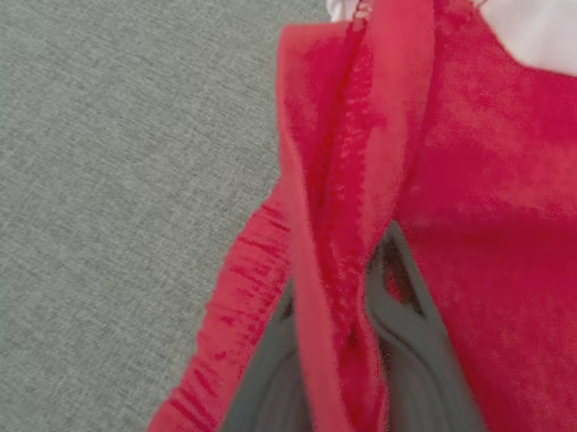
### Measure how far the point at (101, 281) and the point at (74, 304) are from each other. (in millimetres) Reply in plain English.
The point at (74, 304) lies at a distance from the point at (101, 281) of about 10 mm.

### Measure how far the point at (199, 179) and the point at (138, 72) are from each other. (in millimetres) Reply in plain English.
The point at (138, 72) lies at a distance from the point at (199, 179) of about 48 mm.

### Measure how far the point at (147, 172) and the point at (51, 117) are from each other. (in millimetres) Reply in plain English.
The point at (51, 117) lies at a distance from the point at (147, 172) of about 43 mm.

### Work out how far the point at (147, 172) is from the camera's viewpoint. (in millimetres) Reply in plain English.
The distance from the camera to the point at (147, 172) is 176 mm.

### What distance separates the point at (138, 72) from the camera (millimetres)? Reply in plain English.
The distance from the camera to the point at (138, 72) is 192 mm.

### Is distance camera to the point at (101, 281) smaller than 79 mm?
No

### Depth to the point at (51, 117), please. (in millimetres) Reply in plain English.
The distance between the lens and the point at (51, 117) is 193 mm.

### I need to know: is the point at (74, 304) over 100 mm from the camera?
Yes

